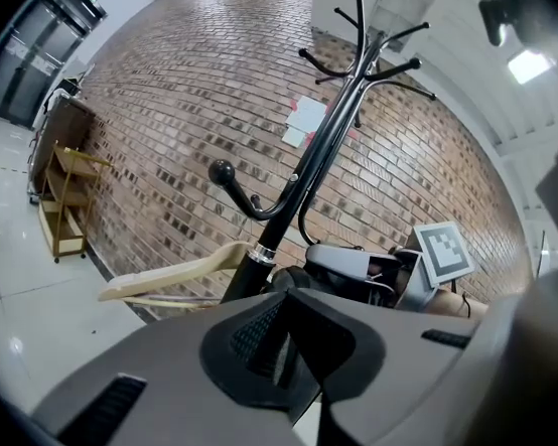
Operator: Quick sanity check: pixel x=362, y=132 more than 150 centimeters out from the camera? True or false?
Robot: False
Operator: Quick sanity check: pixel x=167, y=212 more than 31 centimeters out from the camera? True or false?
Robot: True
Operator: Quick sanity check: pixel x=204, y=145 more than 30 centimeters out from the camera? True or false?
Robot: True
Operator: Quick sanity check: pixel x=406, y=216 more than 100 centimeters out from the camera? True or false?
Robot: False
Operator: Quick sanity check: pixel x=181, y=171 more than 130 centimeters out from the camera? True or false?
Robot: False
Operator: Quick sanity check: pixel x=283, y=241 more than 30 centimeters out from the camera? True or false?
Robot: True
